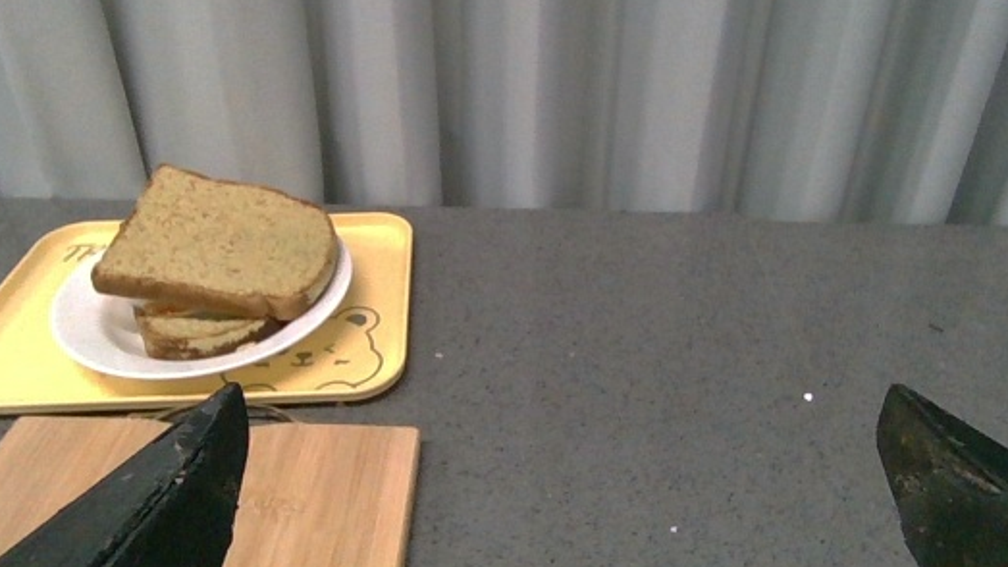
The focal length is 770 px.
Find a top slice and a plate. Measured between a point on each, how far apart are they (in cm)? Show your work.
Top slice: at (211, 243), depth: about 50.7 cm
Plate: at (91, 324), depth: about 51.3 cm
Gap across the image: about 10.0 cm
Depth gap = 51.3 - 50.7 = 0.6 cm
Straight-line distance = sqrt(gap across the image^2 + depth gap^2) = sqrt(10.0^2 + 0.6^2) = 10.0 cm
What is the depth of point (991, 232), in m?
0.676
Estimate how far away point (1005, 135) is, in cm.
67.8
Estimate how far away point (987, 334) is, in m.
0.551
